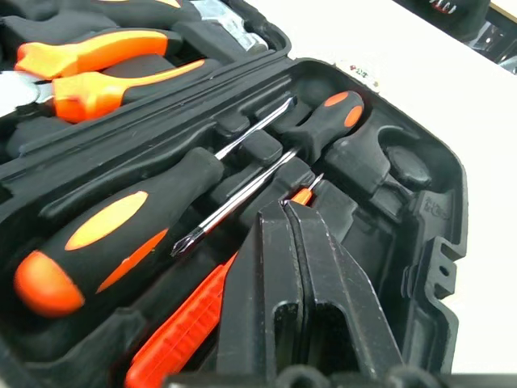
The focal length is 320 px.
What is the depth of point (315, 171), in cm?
18.3
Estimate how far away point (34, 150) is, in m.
0.103
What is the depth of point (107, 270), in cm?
9.7
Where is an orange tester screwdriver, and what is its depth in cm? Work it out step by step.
Location: (173, 343)
Edge pixels: (174, 313), (204, 339)
Apparent size = sqrt((204 - 174)**2 + (339 - 313)**2) = 40 px
Actual size ~ 1.2 cm
Distance = focal length * actual size / apparent size = 320 * 1.2 / 40 = 9.6 cm
